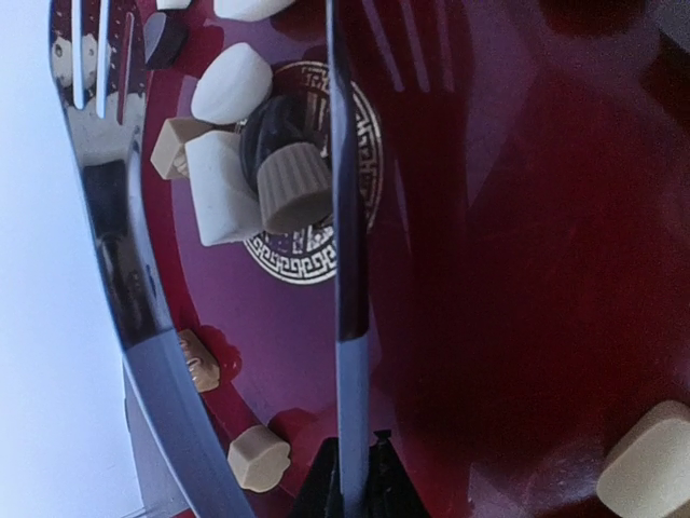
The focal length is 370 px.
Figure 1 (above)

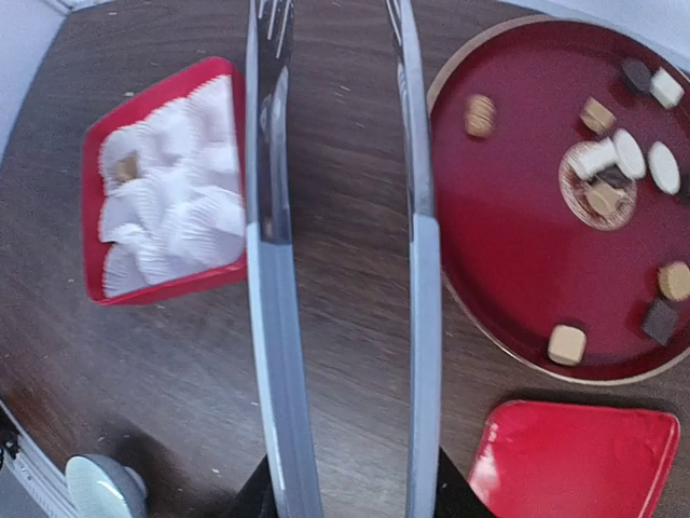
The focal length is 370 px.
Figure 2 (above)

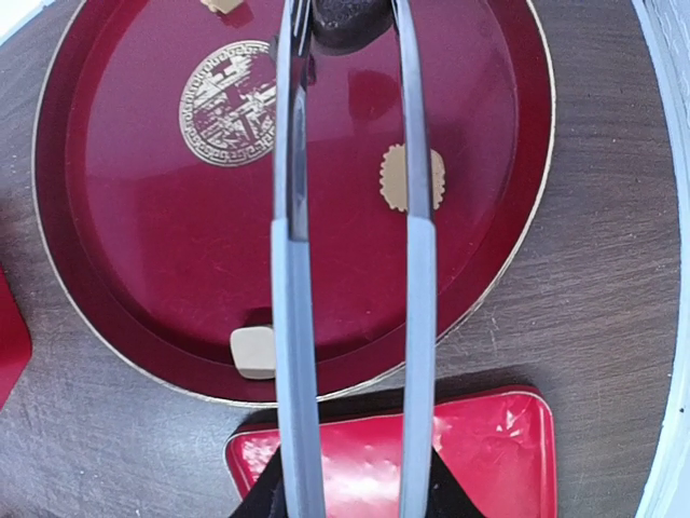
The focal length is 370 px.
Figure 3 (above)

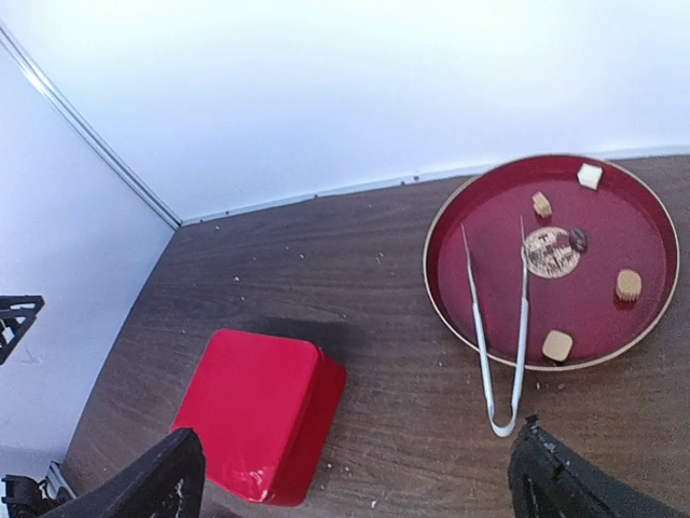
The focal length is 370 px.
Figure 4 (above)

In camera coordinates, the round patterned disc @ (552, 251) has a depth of 377 mm.
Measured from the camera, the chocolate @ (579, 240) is 360 mm away.
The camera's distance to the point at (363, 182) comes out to 655 mm.
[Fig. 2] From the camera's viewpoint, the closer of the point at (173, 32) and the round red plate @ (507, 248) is the round red plate @ (507, 248).
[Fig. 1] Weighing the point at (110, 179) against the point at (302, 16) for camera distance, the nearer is the point at (110, 179).
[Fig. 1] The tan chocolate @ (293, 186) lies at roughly 88 mm from the camera.
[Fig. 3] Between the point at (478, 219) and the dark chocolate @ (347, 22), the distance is 104 mm.
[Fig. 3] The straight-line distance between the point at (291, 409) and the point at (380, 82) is 151 mm.
